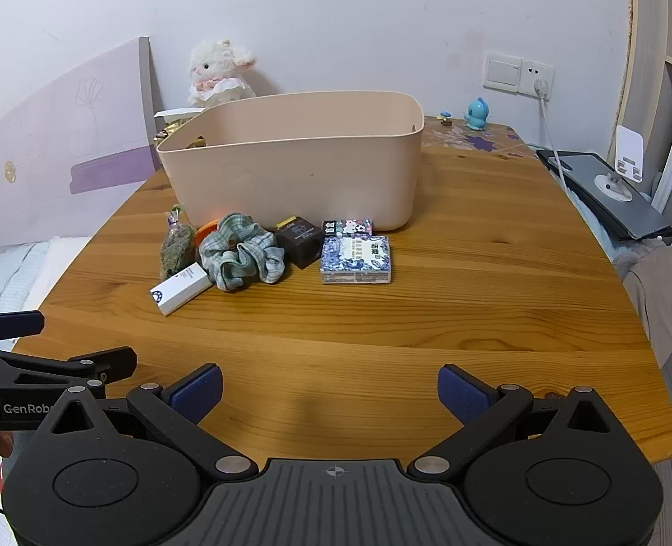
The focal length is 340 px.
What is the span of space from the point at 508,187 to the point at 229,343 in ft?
1.400

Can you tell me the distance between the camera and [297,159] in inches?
11.74

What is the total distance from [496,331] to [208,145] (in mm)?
438

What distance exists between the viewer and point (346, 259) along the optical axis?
308 millimetres

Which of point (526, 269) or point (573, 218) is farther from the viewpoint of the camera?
point (573, 218)

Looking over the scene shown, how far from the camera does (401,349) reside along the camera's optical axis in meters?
0.258

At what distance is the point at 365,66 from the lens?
63.6 cm

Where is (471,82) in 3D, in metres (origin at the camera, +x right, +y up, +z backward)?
(0.300, 0.428, -0.621)

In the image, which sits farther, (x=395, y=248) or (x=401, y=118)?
(x=401, y=118)

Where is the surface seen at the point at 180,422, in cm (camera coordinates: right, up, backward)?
(-3.7, -3.5, -6.8)

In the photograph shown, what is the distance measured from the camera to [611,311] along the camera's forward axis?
0.861 feet

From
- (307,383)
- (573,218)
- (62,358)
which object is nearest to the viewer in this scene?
(307,383)

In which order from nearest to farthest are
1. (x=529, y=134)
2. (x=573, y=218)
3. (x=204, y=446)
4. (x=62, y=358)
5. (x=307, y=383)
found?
(x=204, y=446), (x=307, y=383), (x=62, y=358), (x=573, y=218), (x=529, y=134)

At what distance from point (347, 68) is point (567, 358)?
688 millimetres

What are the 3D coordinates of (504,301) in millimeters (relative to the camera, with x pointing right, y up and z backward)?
(156, -26, -285)

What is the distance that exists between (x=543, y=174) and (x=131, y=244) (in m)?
0.651

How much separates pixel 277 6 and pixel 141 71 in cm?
35.6

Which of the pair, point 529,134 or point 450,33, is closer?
point 450,33

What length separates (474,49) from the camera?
567 millimetres

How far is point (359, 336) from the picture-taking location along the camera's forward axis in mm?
271

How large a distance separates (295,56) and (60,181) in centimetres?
81.7

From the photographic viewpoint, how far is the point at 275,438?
20.9cm

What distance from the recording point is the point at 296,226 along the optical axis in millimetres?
334
